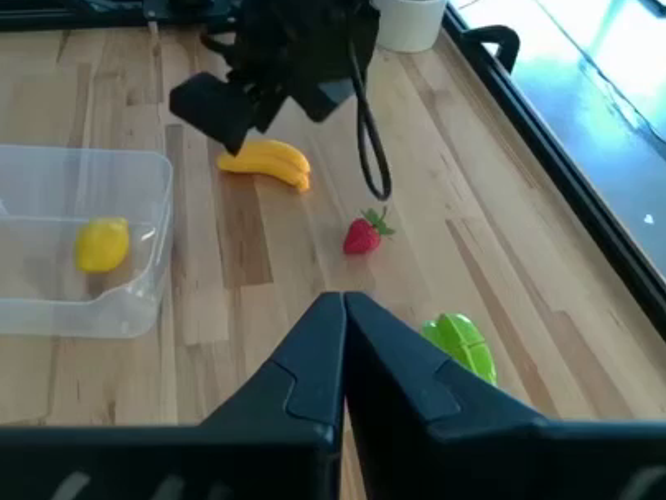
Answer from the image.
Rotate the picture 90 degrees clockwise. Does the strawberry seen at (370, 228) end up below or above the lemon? Below.
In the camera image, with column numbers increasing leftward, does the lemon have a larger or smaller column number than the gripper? Larger.
